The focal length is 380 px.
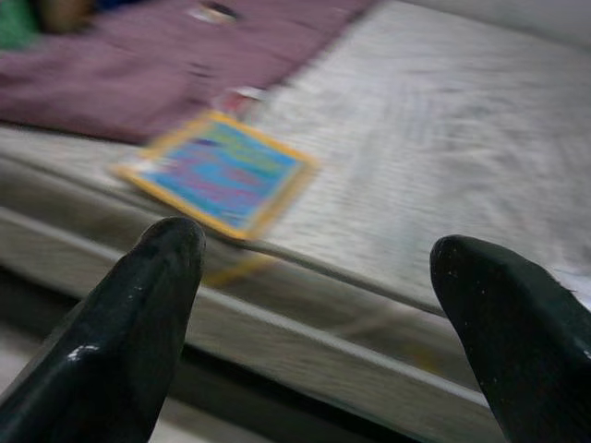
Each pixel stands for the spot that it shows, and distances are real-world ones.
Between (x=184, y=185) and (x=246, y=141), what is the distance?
0.12 meters

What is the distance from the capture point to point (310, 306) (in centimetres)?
37.5

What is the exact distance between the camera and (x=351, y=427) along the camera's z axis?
47.1 cm

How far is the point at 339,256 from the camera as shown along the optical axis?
0.39 meters

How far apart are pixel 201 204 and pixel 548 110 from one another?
776 mm

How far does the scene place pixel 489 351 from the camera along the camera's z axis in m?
0.08

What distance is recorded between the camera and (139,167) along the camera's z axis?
0.41 m

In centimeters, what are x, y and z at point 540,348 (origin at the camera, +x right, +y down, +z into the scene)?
(4.0, 2.1, 6.1)

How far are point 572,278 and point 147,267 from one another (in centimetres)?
48.5

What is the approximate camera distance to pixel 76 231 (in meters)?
0.42

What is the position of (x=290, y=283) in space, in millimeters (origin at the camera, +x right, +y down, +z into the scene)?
(-5, 60, 374)

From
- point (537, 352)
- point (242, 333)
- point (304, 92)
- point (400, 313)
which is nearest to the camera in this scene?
point (537, 352)

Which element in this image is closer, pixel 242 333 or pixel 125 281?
pixel 125 281

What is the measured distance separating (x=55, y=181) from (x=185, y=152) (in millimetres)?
139

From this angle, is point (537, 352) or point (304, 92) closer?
point (537, 352)

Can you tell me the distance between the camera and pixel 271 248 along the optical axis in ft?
1.24

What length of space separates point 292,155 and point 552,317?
0.45 meters

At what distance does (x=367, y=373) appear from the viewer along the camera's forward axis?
15.41 inches

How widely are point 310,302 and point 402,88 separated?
1.757 ft

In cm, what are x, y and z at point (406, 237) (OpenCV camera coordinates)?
(12.6, 1.6, 42.3)

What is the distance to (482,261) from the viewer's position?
0.08 meters

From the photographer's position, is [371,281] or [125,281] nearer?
[125,281]

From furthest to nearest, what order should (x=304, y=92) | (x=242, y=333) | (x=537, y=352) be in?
(x=304, y=92)
(x=242, y=333)
(x=537, y=352)
